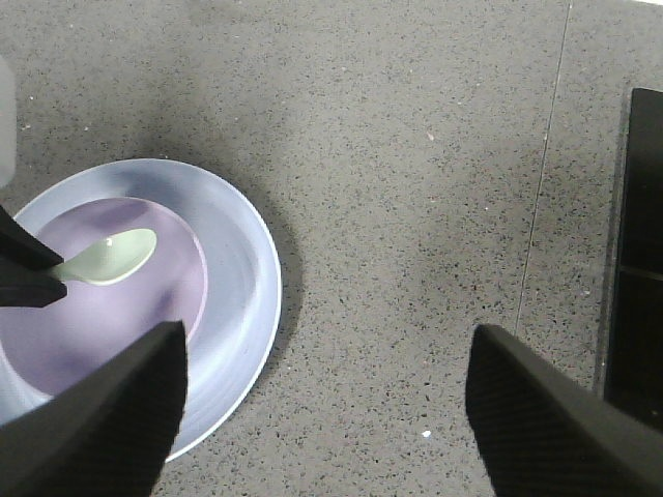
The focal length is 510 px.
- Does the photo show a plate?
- Yes.
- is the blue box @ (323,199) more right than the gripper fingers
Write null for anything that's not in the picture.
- null
